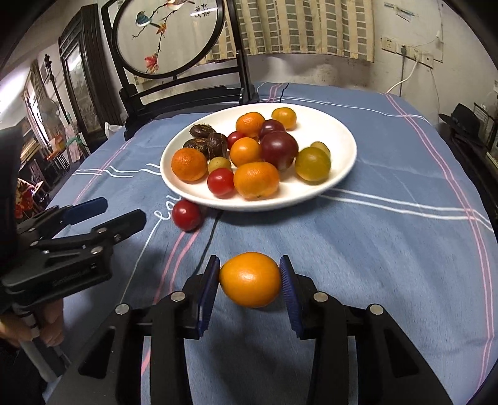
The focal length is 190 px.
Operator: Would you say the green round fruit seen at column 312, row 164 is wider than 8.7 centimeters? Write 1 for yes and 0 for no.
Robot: 0
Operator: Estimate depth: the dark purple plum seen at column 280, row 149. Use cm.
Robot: 17.7
